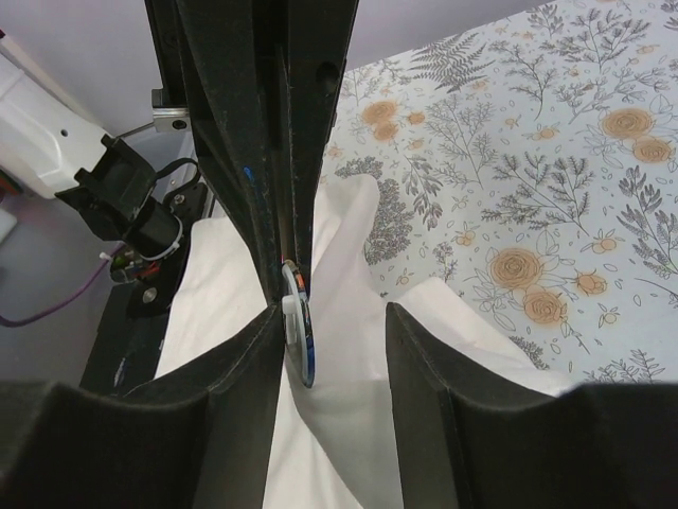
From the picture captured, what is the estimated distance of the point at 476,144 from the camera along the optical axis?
1.415 feet

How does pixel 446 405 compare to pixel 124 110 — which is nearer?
pixel 446 405

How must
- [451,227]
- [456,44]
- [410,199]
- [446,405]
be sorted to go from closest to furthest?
[446,405] → [451,227] → [410,199] → [456,44]

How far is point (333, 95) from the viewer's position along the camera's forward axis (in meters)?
0.136

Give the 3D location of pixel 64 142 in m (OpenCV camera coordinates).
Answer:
(-0.256, -0.108, 0.383)

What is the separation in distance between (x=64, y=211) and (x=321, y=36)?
0.728 m

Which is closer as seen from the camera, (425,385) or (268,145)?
(425,385)

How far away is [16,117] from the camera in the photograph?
13.95 inches

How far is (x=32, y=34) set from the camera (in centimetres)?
62.2

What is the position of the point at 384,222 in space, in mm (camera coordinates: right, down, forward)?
(45, -37, 419)

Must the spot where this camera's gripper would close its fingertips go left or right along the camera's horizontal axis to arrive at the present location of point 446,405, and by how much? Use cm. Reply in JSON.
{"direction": "right", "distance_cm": 1.8}

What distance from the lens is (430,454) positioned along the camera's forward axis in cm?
7.4

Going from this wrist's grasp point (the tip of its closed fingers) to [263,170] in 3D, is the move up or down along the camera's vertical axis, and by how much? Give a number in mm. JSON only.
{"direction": "up", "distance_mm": 48}

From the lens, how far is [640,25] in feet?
1.443

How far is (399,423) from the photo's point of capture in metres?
0.110

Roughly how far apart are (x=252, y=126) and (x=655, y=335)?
29.6 cm

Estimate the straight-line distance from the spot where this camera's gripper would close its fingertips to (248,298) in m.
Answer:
0.294

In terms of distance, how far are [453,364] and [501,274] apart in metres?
0.275

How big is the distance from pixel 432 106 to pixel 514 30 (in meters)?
0.153

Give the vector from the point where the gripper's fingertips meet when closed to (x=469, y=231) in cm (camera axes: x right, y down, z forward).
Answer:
(11.9, -4.4, 22.7)

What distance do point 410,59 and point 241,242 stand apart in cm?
33.7

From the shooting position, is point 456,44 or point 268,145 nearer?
point 268,145

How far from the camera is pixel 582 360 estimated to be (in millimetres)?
285

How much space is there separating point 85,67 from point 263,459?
777 millimetres

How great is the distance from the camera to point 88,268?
1.878 ft

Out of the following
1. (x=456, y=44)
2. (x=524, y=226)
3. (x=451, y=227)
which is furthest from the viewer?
(x=456, y=44)

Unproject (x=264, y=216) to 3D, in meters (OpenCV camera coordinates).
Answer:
(-0.025, -0.014, 0.141)
